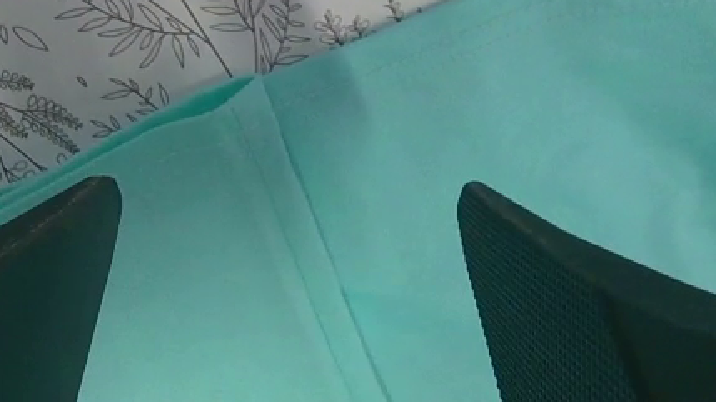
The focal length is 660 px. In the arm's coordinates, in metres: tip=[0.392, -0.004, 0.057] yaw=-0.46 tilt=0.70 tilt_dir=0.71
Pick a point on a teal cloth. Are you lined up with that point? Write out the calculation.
Teal cloth: at (289, 357)
Spot straight below the gripper: (242, 151)
Error right in the picture ≈ 0.015 m
Error up in the picture ≈ -0.070 m
Picture right, in the arm's axes = (cos(yaw), sin(yaw)) = (cos(-0.46), sin(-0.46)) = (0.896, -0.444)
Picture up, in the arm's axes = (-sin(yaw), cos(yaw)) = (0.444, 0.896)
Move = error right × picture right + error up × picture up = 0.015 × (0.896, -0.444) + (-0.070) × (0.444, 0.896) = (-0.018, -0.069) m
Target = tip + move = (0.392, -0.004) + (-0.018, -0.069) = (0.374, -0.073) m
Length of the move = √((-0.018)² + (-0.069)²) = 0.071 m
Lined up (within 0.02 m)? 0.071 ≥ 0.02, so no
